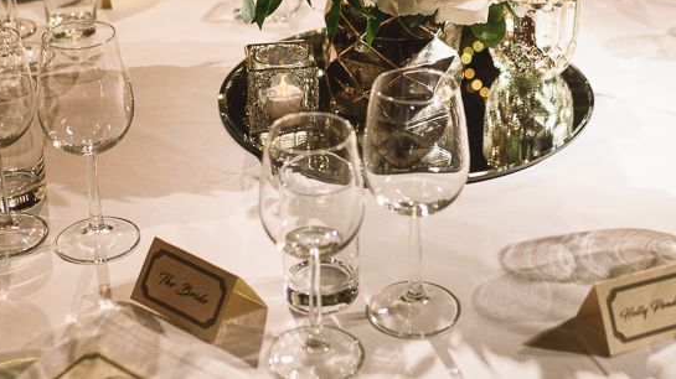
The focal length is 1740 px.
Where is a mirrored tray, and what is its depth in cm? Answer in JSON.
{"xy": [470, 102], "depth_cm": 157.5}
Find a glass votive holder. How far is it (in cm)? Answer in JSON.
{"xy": [279, 82], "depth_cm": 154.8}
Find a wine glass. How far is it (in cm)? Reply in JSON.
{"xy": [414, 183], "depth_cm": 129.2}
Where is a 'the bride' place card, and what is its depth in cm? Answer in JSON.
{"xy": [201, 299], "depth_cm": 132.5}
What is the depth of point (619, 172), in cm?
149.2
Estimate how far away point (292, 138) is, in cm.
128.9
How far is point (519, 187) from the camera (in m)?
1.468
